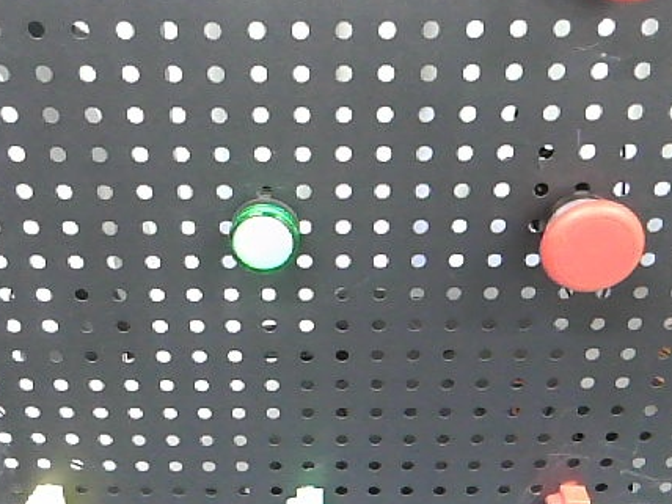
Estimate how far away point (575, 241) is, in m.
0.293
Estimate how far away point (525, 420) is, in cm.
35.9
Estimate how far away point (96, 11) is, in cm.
27.7
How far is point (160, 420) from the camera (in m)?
0.358
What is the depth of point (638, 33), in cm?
28.3
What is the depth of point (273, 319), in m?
0.335
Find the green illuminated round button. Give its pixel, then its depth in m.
(264, 234), 0.302 m
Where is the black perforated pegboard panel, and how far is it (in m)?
(206, 256), 0.321 m
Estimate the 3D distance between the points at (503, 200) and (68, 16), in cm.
17.8
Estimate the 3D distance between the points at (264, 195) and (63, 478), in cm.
18.3
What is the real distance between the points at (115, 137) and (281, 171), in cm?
6.5
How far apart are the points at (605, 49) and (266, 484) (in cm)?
24.6
